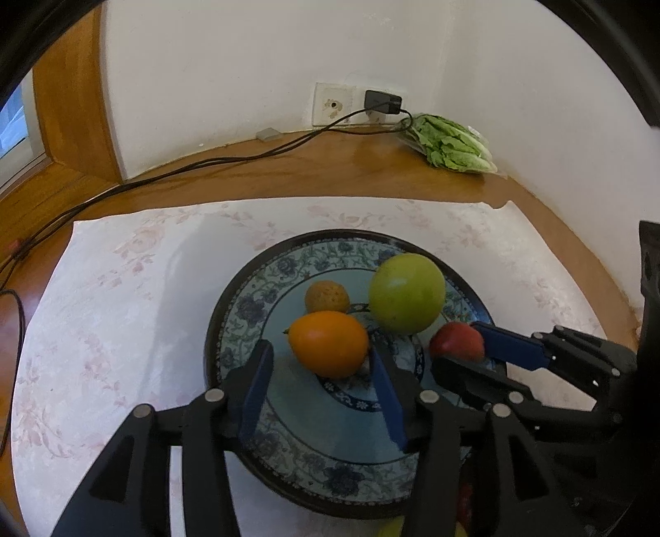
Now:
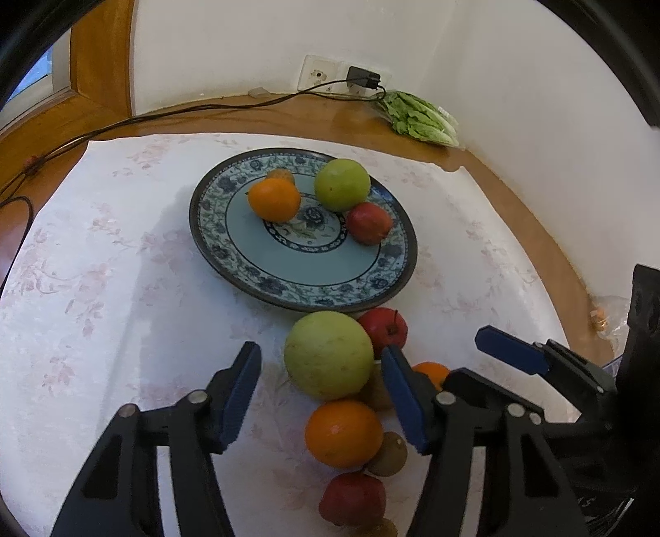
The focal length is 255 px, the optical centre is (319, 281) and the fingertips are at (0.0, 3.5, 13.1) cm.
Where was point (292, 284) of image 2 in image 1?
[368, 467]
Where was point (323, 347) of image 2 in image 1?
out of view
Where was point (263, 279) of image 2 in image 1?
[331, 470]
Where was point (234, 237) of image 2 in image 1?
[279, 410]
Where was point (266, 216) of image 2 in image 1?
[321, 371]
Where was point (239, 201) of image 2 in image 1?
[272, 336]
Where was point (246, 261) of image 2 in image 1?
[303, 446]
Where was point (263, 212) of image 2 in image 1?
[316, 367]
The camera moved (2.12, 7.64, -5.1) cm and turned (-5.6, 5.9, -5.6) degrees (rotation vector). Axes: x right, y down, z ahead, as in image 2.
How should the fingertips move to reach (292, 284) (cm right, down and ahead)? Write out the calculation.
Match in image 1: (368, 467)
Lens distortion: too large to triangulate
Depth ≈ 15.4 cm
Right of the camera = (x − centre x) × depth / focal length = (292 − 319) × 15.4 / 255 = -1.6 cm
Down from the camera = (y − centre y) × depth / focal length = (284 − 281) × 15.4 / 255 = 0.2 cm
From the fingertips = (right, down, depth) − fingertips = (-1.6, 0.2, 15.4) − (0.0, 3.5, 13.1) = (-1.6, -3.3, 2.3) cm
Would the fingertips close on that exact spot? no
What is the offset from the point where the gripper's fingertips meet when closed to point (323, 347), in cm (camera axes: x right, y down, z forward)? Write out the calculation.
Match in image 1: out of view, so can't triangulate
Depth ≈ 10.4 cm
Right of the camera = (x − centre x) × depth / focal length = (323 − 319) × 10.4 / 255 = 0.2 cm
Down from the camera = (y − centre y) × depth / focal length = (347 − 281) × 10.4 / 255 = 2.7 cm
From the fingertips = (right, down, depth) − fingertips = (0.2, 2.7, 10.4) − (0.0, 3.5, 13.1) = (0.2, -0.8, -2.7) cm
Would the fingertips close on that exact spot? maybe
